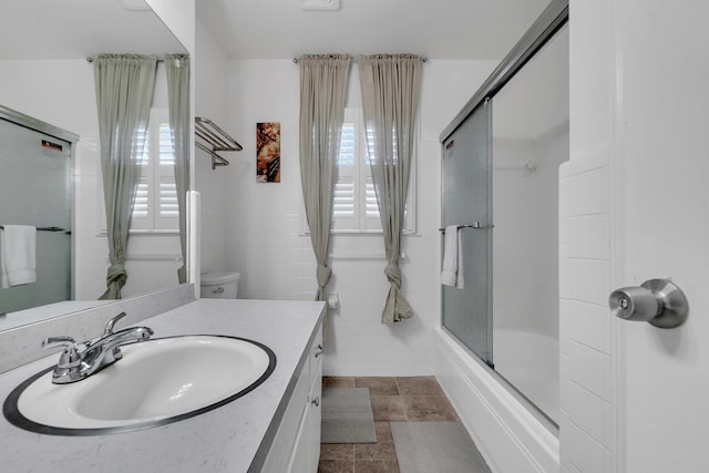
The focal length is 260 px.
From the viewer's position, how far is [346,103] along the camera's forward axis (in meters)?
2.05

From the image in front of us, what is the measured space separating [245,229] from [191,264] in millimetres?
818

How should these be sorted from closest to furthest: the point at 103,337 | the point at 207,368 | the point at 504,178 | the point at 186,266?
the point at 103,337 → the point at 207,368 → the point at 186,266 → the point at 504,178

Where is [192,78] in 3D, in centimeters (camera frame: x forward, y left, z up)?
(126, 79, 77)

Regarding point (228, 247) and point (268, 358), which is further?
point (228, 247)

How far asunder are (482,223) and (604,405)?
1.06 metres

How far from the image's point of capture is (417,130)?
2.07 meters

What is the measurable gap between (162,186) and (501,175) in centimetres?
182

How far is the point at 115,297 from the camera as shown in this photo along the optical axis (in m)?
0.85

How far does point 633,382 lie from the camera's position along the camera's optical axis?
0.45m

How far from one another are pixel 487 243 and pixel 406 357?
3.67 feet

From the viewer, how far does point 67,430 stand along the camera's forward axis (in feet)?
1.28

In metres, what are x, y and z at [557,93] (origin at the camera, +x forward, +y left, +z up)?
(1.48, -1.16, 0.81)

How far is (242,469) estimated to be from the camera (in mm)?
328

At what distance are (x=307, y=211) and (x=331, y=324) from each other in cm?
90

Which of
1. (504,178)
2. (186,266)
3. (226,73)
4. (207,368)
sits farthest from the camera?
(226,73)

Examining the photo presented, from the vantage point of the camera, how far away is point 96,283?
0.80 meters

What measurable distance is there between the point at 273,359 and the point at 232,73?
7.35 feet

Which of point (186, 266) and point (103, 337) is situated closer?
point (103, 337)

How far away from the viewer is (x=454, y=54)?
2.02m

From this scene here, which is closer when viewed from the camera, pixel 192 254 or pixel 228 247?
pixel 192 254

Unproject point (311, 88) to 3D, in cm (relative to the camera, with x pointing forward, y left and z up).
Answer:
(200, 33, 114)

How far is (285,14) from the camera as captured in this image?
1666 millimetres
